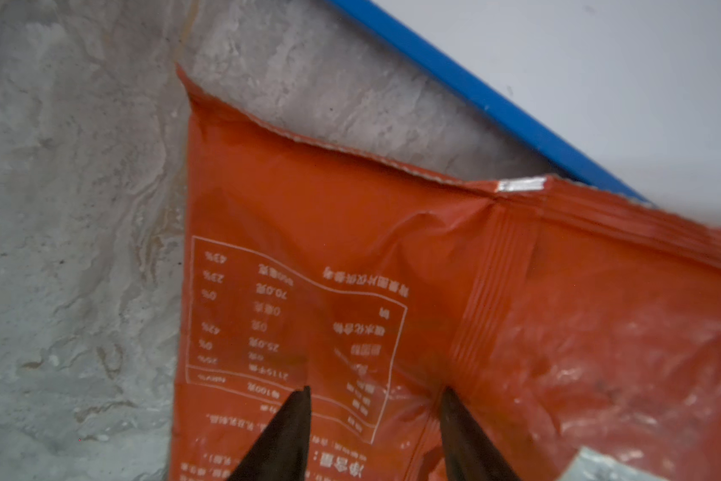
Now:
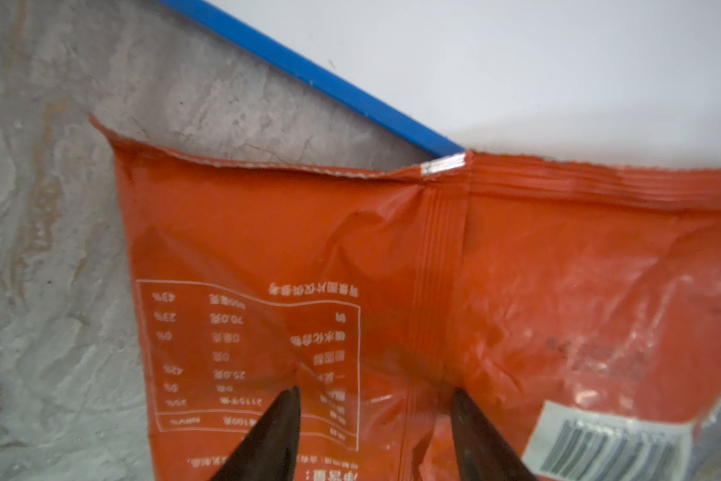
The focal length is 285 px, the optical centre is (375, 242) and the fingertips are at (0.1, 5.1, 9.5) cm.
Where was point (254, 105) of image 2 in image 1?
[403, 119]
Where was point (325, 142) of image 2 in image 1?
[470, 163]
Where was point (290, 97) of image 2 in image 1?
[441, 114]
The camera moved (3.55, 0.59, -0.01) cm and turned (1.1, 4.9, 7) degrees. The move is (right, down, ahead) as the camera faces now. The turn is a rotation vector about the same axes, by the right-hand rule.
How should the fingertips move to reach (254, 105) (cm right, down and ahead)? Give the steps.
Same point in image 1: (403, 119)
Lens distortion: small
Without the rotation = (403, 119) rotated by (-1.1, -4.9, -7) degrees = (364, 125)
Disparity in x = 364 - 254 = 110 px
Pixels from centre = 364 - 375 = -11 px
Depth = (focal length · move right - pixels from centre · move ahead) / disparity = (285 · 3.55 - (-11) · (-0.01)) / 110 = (1011.75 - 0.11) / 110 = 1011.64 / 110 = 9.2 cm
Right of the camera ≈ -3.9 cm
Down from the camera ≈ -4.1 cm
From the fingertips = (right, down, depth) - fingertips = (-3.9, -4.1, 9.2) - (0.1, 5.1, 9.5) = (-4.0, -9.2, -0.3) cm
Between the fingers? no
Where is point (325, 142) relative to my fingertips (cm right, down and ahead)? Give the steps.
Same point in image 1: (470, 163)
Lens distortion: small
Without the rotation = (470, 163) rotated by (-1.1, -4.9, -7) degrees = (434, 161)
Disparity in x = 434 - 325 = 109 px
Pixels from centre = 434 - 375 = 59 px
Depth = (focal length · move right - pixels from centre · move ahead) / disparity = (285 · 3.55 - 59 · (-0.01)) / 109 = (1011.75 - (-0.59)) / 109 = 1012.34 / 109 = 9.3 cm
Right of the camera ≈ -1.6 cm
Down from the camera ≈ -3.0 cm
From the fingertips = (right, down, depth) - fingertips = (-1.6, -3.0, 9.3) - (0.1, 5.1, 9.5) = (-1.7, -8.1, -0.2) cm
Between the fingers? no
